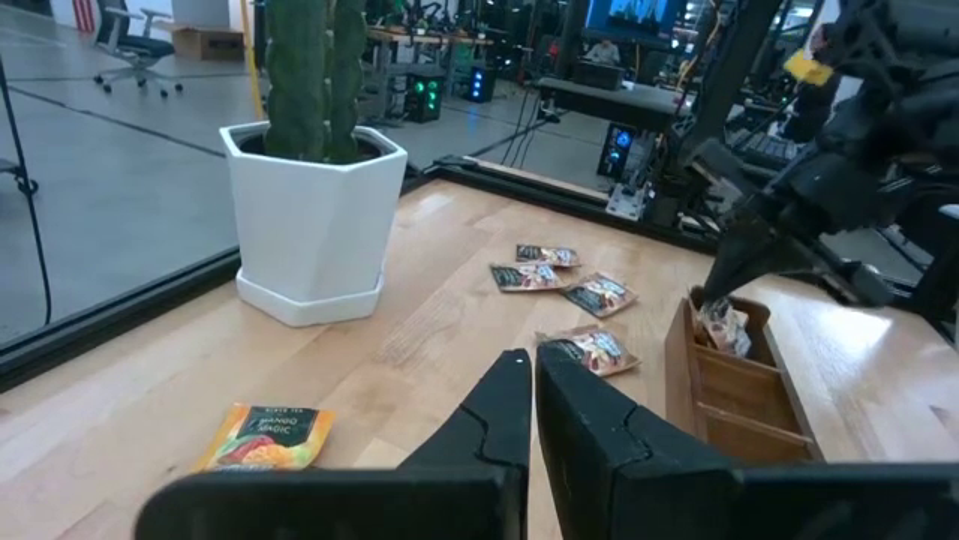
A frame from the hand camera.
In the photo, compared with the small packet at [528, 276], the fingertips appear lower.
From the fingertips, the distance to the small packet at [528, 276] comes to 433 mm.
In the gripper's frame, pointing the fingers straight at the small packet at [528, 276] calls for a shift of 38 mm to the right and 131 mm down.
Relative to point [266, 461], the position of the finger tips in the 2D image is higher.
